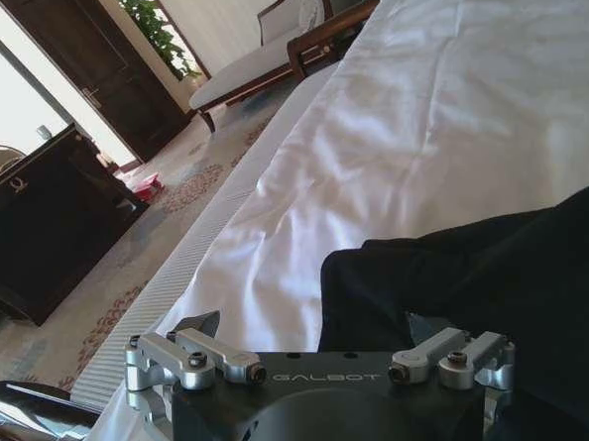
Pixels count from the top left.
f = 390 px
> Tell me the distance from the viewpoint to the spot at pixel (162, 29). A rough figure will do.
Approx. 4.9 m
> Estimate how far the spot at pixel (0, 10) lies from the spot at pixel (294, 152) in the physical scene. A rough figure will do.
Approx. 4.4 m
> I'm trying to figure out if the spot at pixel (125, 248) or the spot at pixel (258, 169) is closer to the camera. Which?
The spot at pixel (258, 169)
